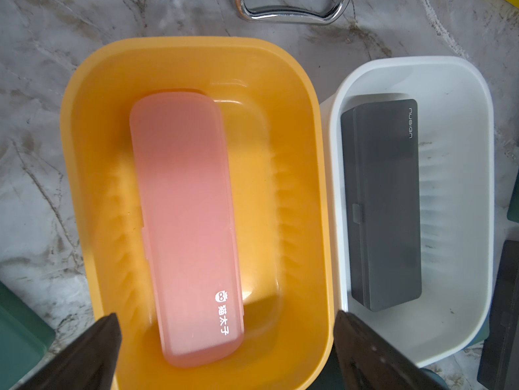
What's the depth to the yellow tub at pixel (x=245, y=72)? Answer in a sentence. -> The yellow tub at pixel (x=245, y=72) is at a depth of 161 millimeters.
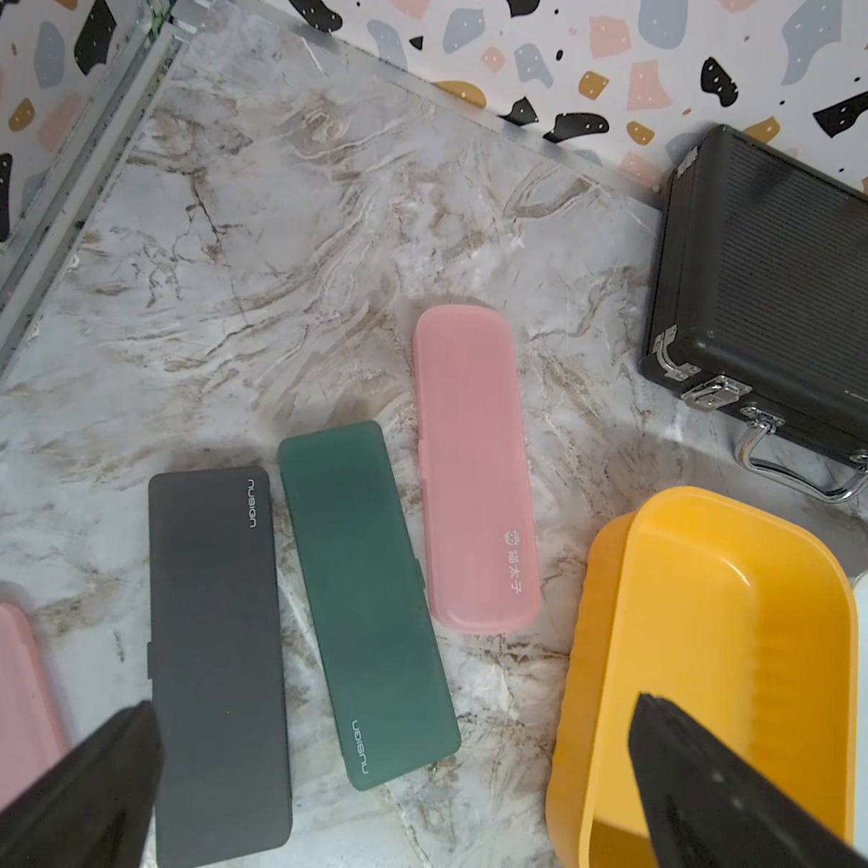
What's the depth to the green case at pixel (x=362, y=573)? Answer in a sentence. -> The green case at pixel (x=362, y=573) is at a depth of 298 millimeters.
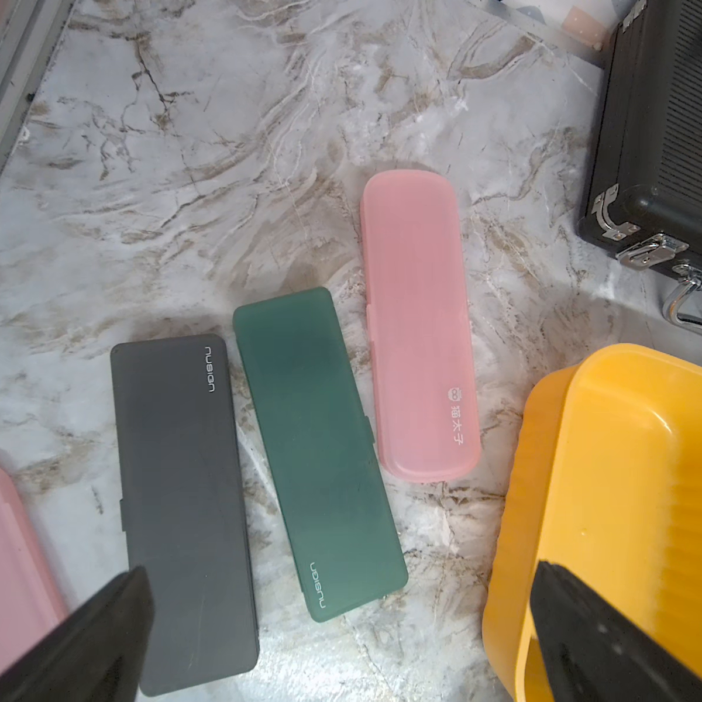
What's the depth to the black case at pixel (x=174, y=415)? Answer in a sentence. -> The black case at pixel (x=174, y=415) is at a depth of 243 millimeters.
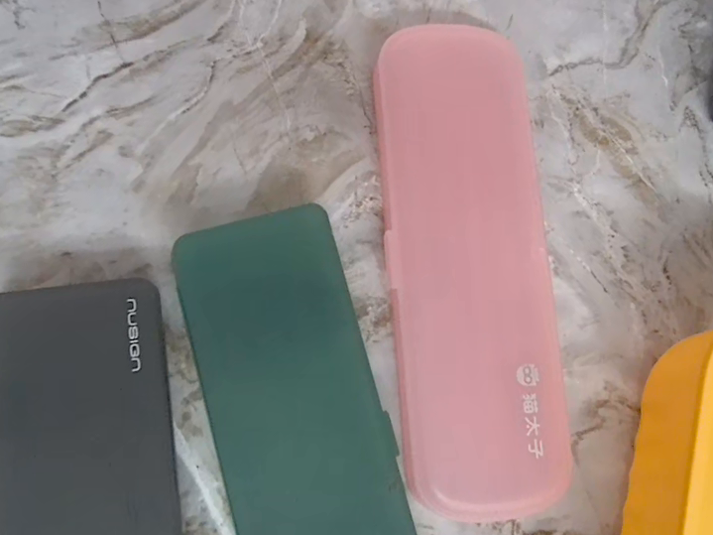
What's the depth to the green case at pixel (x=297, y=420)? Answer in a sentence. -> The green case at pixel (x=297, y=420) is at a depth of 272 millimeters.
